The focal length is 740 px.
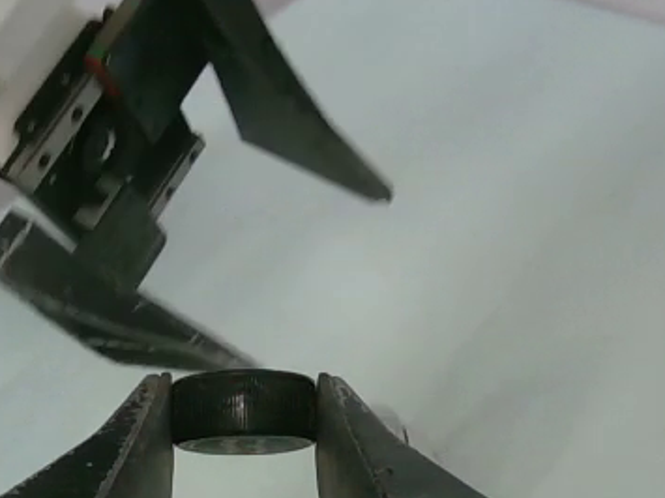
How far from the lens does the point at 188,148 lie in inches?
12.70

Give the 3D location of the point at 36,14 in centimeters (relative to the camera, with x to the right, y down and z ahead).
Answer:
(-8.0, -6.4, 19.6)

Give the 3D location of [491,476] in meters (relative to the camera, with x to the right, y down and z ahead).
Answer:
(0.097, 0.140, 0.452)

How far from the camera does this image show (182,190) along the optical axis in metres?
0.683

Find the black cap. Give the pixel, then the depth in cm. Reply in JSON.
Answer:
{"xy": [244, 412], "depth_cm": 13.8}

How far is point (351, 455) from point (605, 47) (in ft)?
2.277

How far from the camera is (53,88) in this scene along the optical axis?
0.798ft

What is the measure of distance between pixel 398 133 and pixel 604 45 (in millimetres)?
210

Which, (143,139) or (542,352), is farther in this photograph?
(542,352)

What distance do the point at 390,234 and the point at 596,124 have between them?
0.663 ft

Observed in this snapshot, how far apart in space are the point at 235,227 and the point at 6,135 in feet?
1.329

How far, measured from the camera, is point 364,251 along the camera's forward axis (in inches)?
23.41

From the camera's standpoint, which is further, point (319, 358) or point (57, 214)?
point (319, 358)

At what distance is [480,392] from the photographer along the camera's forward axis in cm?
49.3

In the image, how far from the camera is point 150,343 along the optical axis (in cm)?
27.0

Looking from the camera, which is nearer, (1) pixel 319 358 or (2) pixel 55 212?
(2) pixel 55 212

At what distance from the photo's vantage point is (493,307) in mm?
538

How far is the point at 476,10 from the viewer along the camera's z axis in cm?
79.5
